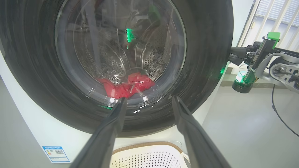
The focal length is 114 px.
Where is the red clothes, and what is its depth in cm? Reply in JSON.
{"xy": [127, 87], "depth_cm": 38.6}
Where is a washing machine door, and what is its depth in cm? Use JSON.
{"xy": [30, 70], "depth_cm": 22.7}
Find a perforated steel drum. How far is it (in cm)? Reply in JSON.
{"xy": [112, 65], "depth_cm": 36.6}
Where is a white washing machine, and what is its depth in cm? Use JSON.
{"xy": [34, 131], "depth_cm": 33.9}
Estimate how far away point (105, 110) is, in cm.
32.9
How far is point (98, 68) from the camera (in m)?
0.362
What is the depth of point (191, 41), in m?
0.257
